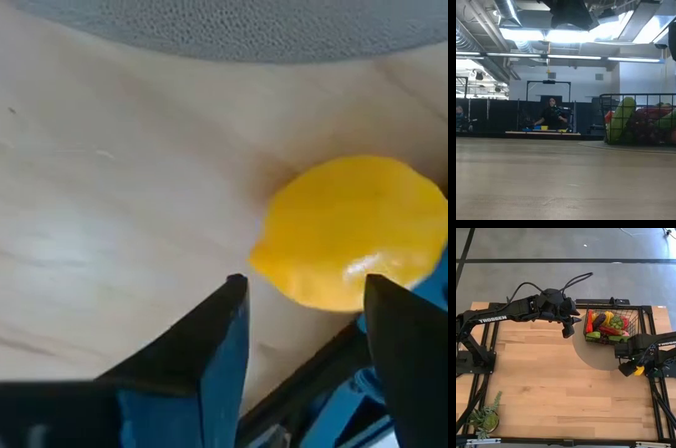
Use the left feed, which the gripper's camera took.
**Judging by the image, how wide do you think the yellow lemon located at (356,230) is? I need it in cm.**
6.1

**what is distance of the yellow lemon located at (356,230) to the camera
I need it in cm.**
12.9

